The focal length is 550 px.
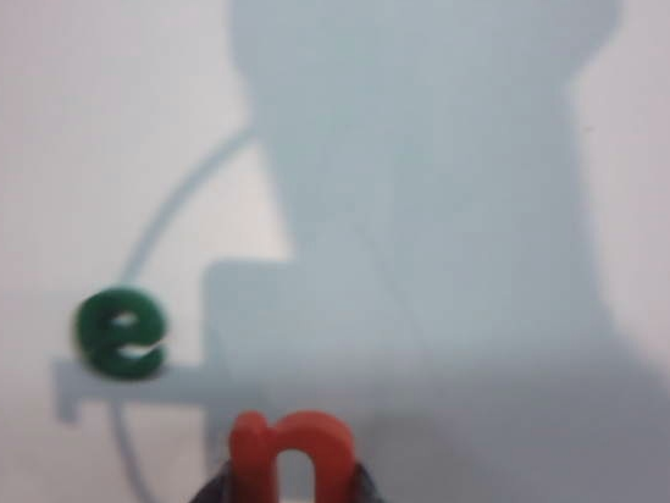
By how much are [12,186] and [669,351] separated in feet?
0.534

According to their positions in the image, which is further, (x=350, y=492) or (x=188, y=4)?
(x=188, y=4)

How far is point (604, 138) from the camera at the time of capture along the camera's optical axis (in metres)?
0.121

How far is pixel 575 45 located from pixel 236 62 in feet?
0.244

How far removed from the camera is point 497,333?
0.433 feet

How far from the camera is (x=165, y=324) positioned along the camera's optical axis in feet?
0.456

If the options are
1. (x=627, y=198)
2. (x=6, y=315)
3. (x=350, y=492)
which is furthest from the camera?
(x=6, y=315)

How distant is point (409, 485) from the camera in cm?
14.2

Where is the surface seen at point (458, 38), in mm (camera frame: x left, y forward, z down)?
(-27, 121, -46)

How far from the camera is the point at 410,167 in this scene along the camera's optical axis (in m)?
0.128

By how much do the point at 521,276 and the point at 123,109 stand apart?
0.101 metres

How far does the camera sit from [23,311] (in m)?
0.146

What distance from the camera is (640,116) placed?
12.0 centimetres

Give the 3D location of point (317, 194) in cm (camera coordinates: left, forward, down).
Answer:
(0.4, 13.1, -1.3)

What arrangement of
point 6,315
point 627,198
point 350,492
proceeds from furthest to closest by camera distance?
1. point 6,315
2. point 627,198
3. point 350,492

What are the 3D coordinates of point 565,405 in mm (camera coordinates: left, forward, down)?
(-56, 133, 37)

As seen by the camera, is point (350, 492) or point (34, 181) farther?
point (34, 181)

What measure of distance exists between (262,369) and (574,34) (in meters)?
0.105

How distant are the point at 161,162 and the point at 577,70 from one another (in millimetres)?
96

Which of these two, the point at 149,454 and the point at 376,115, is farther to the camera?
the point at 149,454

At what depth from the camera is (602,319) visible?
0.128 m

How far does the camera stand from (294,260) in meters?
0.135

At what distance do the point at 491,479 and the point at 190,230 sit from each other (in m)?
0.097
